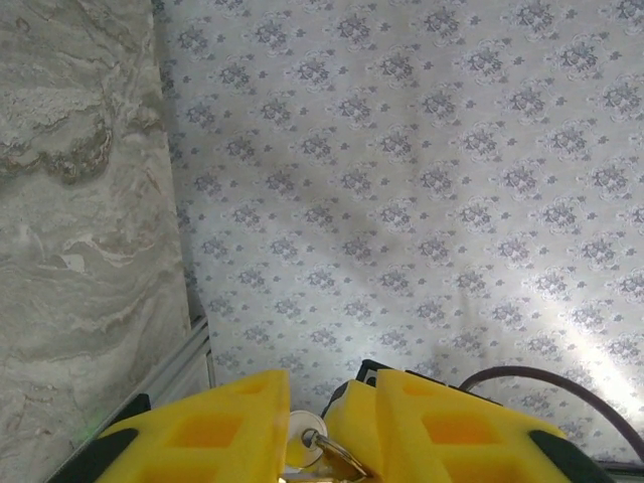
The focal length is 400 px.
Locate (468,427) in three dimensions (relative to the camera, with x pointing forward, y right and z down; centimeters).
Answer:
(7.0, 2.5, 3.3)

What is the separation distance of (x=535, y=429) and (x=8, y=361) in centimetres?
44.4

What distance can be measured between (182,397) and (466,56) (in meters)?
0.713

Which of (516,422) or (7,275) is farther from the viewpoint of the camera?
(7,275)

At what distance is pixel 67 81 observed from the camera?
41.9 centimetres

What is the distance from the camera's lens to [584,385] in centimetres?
70.4

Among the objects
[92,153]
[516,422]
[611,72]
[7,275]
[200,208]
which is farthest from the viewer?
[200,208]

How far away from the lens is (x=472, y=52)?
58.6cm

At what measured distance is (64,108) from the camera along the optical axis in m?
0.416

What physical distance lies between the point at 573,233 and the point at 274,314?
1.748ft

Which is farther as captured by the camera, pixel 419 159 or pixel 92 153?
pixel 419 159

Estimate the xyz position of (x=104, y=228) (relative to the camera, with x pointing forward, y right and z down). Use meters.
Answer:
(0.477, -0.271, -0.016)

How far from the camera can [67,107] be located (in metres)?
0.419

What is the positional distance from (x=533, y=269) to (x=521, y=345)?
0.145 metres

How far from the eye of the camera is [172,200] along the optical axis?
2.077ft

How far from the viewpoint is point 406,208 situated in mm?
662

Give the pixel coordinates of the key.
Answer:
[301,425]

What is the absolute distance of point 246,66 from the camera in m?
0.635
